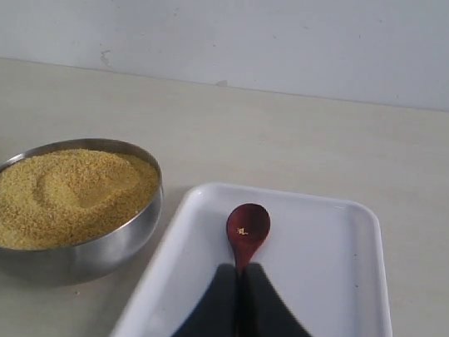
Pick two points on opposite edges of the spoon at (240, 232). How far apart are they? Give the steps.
Real size: about 3.8 cm
Edge pixels: (226, 223), (259, 246)
Size in the image = sqrt((259 - 226)^2 + (246 - 223)^2) = 40 px
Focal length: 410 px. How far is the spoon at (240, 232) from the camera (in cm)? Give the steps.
Distance from the camera = focal length * real size / size in the image = 410 * 3.8 / 40 = 39.0 cm
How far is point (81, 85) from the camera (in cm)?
69.6
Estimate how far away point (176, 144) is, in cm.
53.6
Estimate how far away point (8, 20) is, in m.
0.742
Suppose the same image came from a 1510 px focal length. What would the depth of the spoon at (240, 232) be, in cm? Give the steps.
Distance from the camera = focal length * real size / size in the image = 1510 * 3.8 / 40 = 143.4 cm
